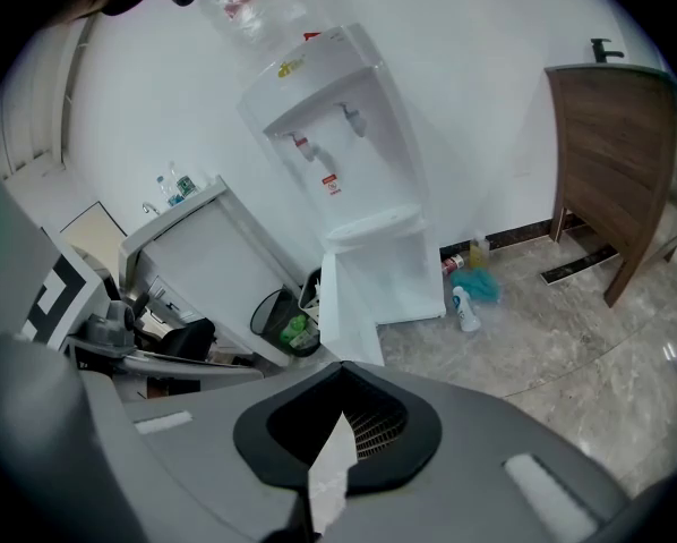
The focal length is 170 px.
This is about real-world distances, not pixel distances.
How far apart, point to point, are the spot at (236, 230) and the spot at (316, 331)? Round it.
0.60 m

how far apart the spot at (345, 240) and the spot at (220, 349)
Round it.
0.82 m

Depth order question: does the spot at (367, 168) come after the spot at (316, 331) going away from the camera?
no

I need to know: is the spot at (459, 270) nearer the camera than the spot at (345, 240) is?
no

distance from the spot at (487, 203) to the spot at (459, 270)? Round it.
0.30 m

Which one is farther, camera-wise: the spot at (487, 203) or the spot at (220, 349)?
the spot at (220, 349)

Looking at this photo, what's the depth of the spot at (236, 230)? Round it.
0.73 m

